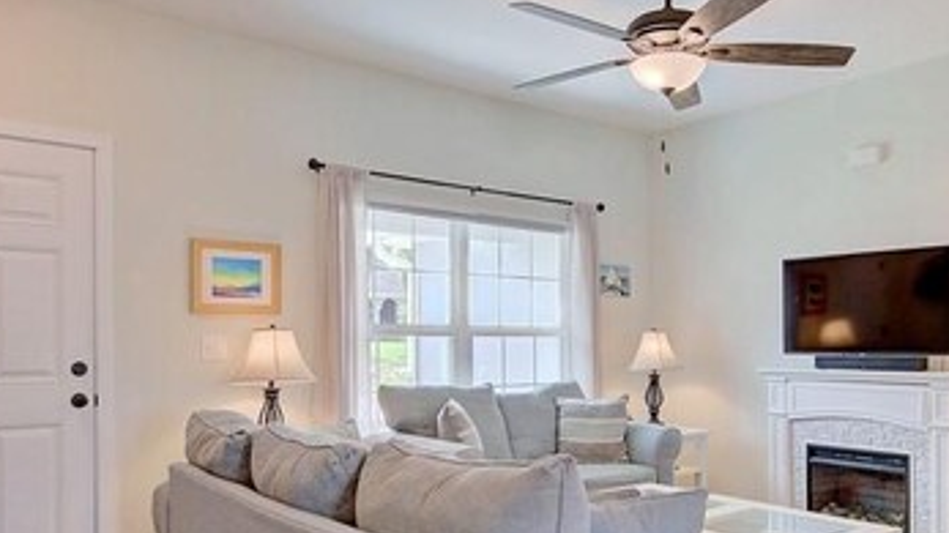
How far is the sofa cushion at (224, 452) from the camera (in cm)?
262.2
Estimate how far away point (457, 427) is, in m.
4.129
